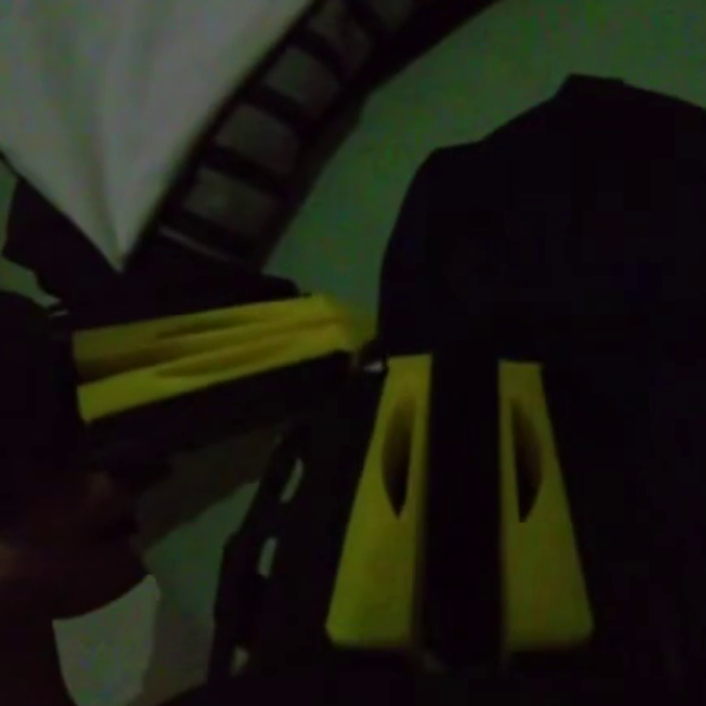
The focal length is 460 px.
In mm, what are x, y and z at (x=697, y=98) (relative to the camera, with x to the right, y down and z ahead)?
(214, -177, 220)

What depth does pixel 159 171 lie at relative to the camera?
0.726ft

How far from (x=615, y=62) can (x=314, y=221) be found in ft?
0.76

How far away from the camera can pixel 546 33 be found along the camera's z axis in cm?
27.0

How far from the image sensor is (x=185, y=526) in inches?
10.87

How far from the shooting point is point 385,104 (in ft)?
0.93

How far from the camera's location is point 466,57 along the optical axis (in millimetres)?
280

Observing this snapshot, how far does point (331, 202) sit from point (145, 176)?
10.8 centimetres

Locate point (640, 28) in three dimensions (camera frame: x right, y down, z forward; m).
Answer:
(0.197, -0.253, 0.251)

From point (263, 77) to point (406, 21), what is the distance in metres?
0.12

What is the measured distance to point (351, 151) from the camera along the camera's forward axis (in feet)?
0.92

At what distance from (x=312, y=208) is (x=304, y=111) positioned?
58 mm

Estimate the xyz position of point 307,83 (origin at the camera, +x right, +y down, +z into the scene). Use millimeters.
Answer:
(-32, -149, 238)

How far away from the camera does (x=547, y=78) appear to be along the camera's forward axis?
25.5cm

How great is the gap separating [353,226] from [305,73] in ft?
0.30

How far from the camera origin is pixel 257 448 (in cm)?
26.4

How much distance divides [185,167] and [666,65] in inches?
12.35

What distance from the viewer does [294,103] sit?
239mm
